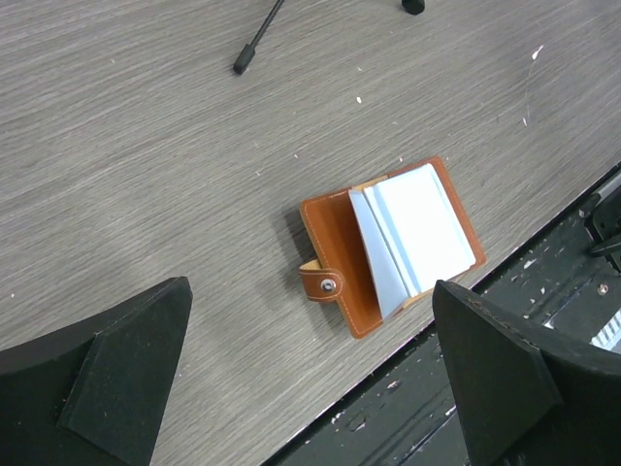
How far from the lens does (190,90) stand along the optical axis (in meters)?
0.311

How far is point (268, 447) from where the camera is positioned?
0.936 feet

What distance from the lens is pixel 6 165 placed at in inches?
10.39

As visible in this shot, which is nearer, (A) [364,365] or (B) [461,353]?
(B) [461,353]

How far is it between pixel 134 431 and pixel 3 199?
0.225 metres

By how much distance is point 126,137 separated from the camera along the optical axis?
0.953 feet

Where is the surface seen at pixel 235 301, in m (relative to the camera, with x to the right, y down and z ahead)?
(-0.053, 0.048, 0.295)

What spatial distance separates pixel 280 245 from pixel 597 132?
386 millimetres

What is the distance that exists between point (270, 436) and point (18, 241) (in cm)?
20.5

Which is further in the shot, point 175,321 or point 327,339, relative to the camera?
point 327,339

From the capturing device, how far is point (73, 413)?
0.257 ft

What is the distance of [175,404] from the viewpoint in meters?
0.271

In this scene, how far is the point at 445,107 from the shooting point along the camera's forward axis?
38.8 centimetres

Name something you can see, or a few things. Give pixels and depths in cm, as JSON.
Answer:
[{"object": "table", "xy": [310, 325], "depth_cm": 30.9}]

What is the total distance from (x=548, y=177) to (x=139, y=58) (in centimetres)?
38.8

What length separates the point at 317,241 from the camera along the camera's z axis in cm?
29.0

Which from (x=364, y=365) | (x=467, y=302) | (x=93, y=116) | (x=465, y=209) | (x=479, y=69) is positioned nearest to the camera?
(x=467, y=302)

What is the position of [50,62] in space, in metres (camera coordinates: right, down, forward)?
(-0.175, -0.115, 0.283)
